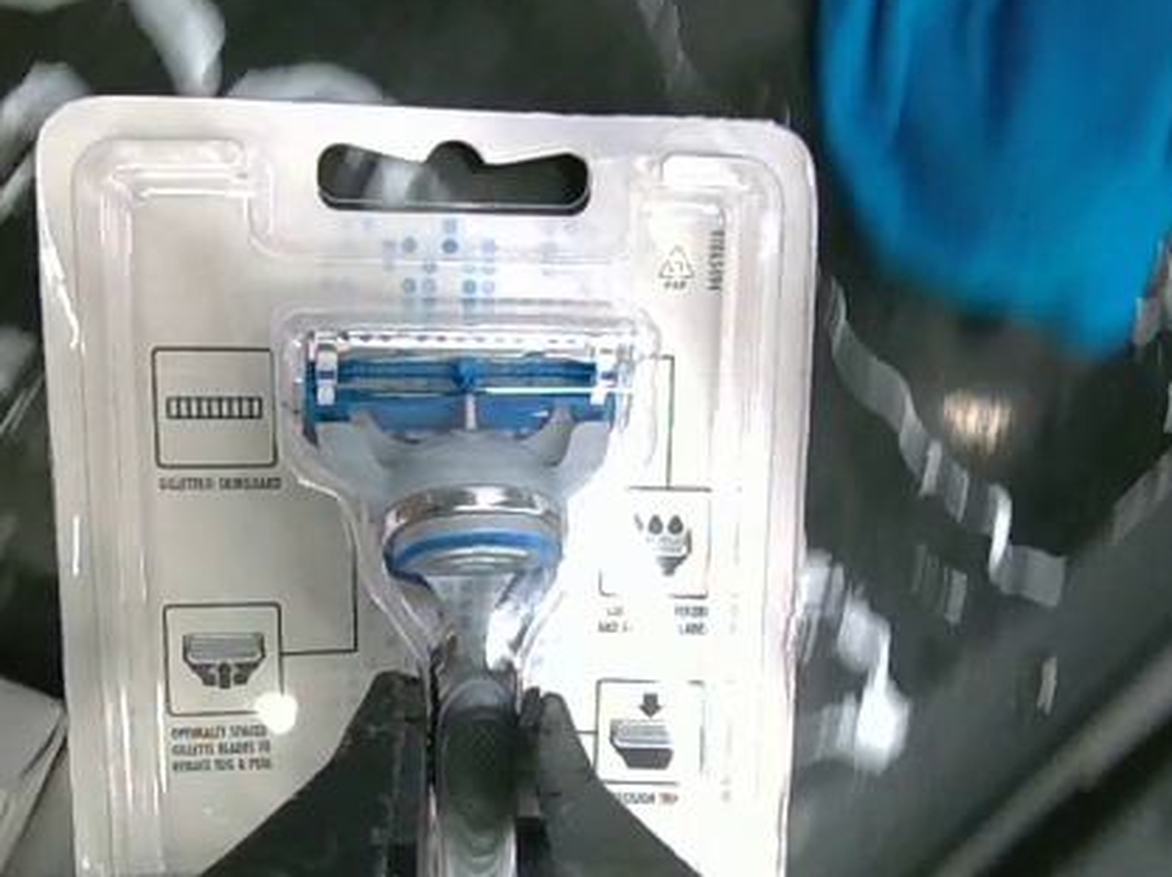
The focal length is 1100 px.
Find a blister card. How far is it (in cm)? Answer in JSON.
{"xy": [392, 420], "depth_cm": 14.0}
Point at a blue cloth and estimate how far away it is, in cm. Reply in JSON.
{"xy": [1041, 60], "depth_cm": 14.6}
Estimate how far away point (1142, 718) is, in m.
0.195
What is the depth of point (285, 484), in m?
0.155
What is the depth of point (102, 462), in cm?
15.1
